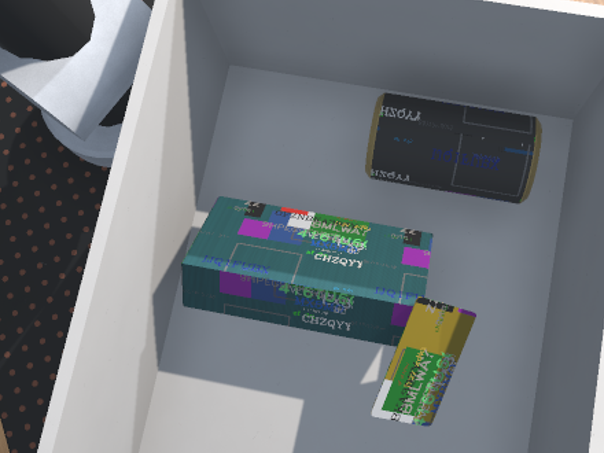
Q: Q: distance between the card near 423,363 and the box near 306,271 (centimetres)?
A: 10.0
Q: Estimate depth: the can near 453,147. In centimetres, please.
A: 55.4
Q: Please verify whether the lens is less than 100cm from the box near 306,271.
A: Yes.
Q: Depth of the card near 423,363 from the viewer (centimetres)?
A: 52.3
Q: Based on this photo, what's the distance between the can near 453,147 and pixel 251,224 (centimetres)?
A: 15.6
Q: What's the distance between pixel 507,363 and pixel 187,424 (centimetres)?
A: 24.5
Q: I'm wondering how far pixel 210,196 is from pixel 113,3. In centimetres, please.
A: 17.4
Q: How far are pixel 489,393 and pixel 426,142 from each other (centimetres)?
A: 19.3
